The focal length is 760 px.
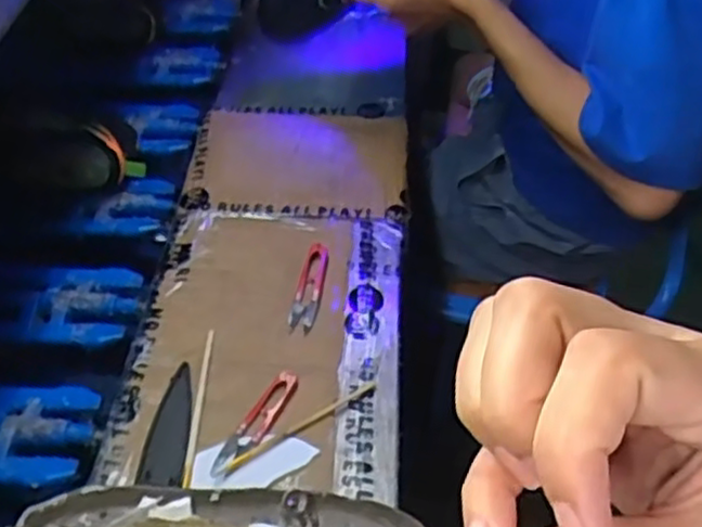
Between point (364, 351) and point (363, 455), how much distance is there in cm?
9.9

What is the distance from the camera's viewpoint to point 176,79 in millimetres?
1045

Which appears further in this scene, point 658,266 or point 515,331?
point 658,266

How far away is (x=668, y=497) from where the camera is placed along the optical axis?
194 mm

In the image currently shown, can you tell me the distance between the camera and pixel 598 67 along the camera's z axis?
0.643 m

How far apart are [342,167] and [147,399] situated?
1.112ft

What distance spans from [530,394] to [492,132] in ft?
2.605

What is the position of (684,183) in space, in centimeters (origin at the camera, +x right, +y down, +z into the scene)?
(28.6, -6.8, 64.1)

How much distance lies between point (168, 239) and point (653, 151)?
1.556ft

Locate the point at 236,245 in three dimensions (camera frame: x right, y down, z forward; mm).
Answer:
(-116, -19, 773)

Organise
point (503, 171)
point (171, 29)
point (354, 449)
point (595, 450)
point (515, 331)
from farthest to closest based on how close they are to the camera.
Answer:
point (171, 29) → point (503, 171) → point (354, 449) → point (515, 331) → point (595, 450)

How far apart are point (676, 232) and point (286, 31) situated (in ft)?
1.774

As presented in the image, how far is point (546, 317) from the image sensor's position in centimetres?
18.1

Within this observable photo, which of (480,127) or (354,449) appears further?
(480,127)

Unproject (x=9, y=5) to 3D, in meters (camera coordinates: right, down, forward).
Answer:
(-0.227, -0.171, 0.496)

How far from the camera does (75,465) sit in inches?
26.01

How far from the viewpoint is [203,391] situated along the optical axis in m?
0.656

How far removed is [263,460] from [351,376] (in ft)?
0.351

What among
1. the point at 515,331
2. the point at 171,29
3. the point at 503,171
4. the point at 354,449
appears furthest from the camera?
the point at 171,29

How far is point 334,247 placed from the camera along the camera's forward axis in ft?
2.504

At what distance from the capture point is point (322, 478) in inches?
23.90

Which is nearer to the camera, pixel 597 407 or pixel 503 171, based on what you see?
pixel 597 407

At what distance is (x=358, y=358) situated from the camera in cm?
68.5
